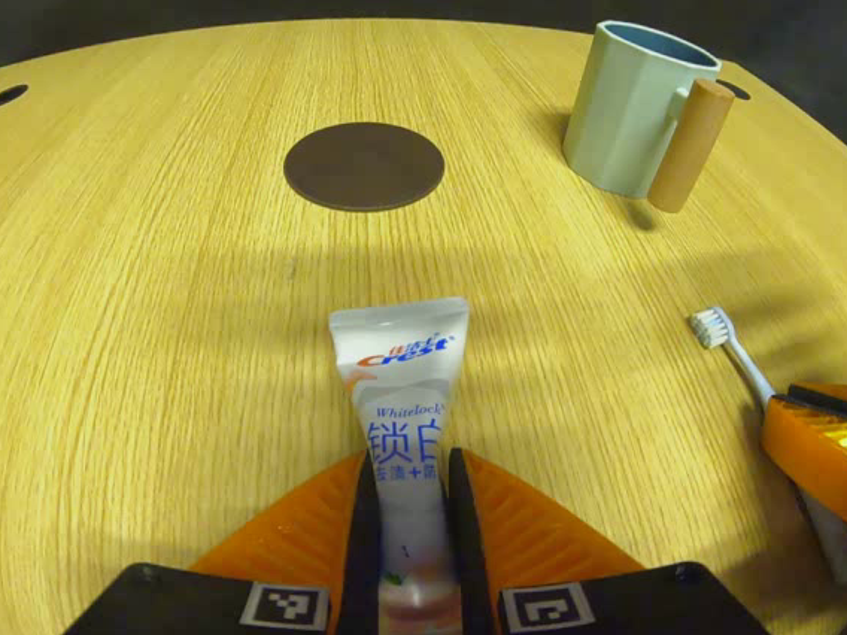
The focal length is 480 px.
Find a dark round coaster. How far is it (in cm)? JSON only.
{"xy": [363, 167], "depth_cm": 27.3}
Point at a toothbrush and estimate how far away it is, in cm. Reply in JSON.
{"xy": [715, 331], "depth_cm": 19.6}
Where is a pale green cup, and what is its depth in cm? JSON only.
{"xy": [647, 66], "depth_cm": 21.5}
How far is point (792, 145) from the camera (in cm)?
38.4
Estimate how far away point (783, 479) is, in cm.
14.5
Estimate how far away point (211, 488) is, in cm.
14.1
